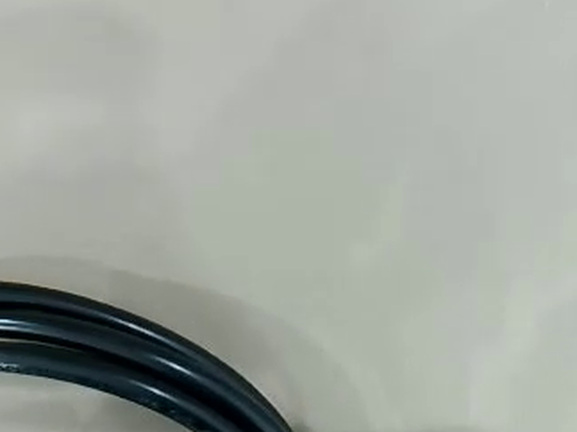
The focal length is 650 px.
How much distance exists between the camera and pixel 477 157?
0.140 metres

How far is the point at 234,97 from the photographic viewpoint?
0.450 feet

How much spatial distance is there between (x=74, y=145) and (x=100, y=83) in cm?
1.5

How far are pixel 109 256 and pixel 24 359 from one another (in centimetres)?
3.1

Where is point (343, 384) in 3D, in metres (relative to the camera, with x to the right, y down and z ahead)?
(0.012, 0.037, 0.140)

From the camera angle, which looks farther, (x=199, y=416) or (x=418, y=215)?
(x=418, y=215)

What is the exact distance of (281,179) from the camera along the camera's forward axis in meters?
0.138

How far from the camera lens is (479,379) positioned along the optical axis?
0.142m

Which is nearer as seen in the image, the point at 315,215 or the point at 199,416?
the point at 199,416

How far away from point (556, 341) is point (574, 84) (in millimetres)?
61

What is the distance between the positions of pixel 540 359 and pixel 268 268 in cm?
6.7

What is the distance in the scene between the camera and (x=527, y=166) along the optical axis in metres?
0.141

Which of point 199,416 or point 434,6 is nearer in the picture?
point 199,416

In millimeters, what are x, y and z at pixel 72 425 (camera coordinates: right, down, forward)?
(-50, 47, 138)

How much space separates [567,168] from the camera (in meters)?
0.141

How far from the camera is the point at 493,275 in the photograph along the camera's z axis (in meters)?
0.141

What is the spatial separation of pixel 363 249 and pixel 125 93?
0.201ft

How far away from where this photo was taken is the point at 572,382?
14.3 centimetres

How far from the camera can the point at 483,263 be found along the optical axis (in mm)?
141

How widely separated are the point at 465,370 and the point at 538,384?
0.020 metres

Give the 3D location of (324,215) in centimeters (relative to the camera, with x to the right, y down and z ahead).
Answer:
(0.8, 0.0, 13.9)
